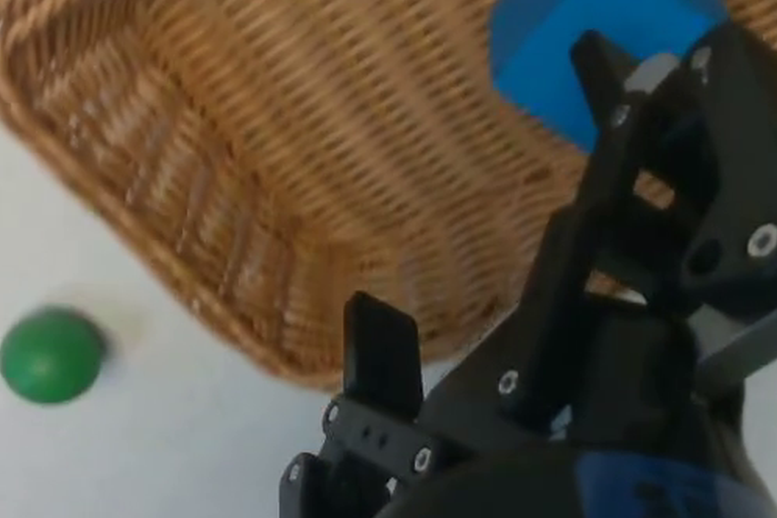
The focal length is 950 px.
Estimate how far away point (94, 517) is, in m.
0.555
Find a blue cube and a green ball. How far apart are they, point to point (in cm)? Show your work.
Blue cube: at (598, 24), depth: about 25.5 cm
Green ball: at (52, 358), depth: about 42.0 cm
Gap across the image: about 22.3 cm
Depth gap = 42.0 - 25.5 = 16.5 cm
Distance = sqrt(gap across the image^2 + depth gap^2) = sqrt(22.3^2 + 16.5^2) = 27.7 cm
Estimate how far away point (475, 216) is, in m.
0.365
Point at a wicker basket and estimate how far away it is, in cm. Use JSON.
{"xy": [259, 164], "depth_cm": 36.3}
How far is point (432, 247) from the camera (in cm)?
37.4
